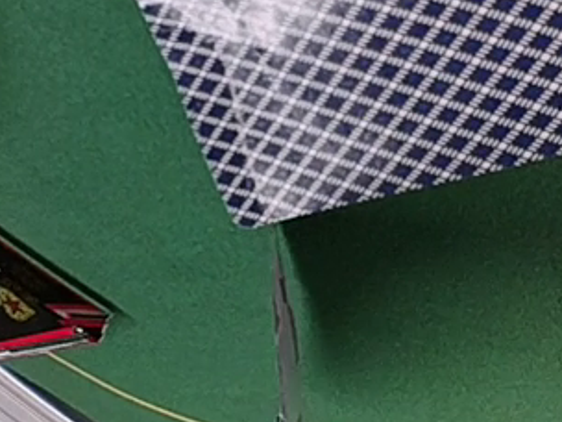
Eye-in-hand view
camera proximity pixel (533, 161) vs pixel (161, 195) - Pixel (533, 161).
farther one between pixel (200, 317) and pixel (416, 322) - Pixel (200, 317).
pixel (370, 204) depth estimate - 4.1 inches.
pixel (533, 161) / pixel (270, 204) distance - 1.7 inches.
lens-to-pixel (561, 176) distance - 3.5 inches.
lens-to-pixel (270, 204) distance - 4.1 inches.
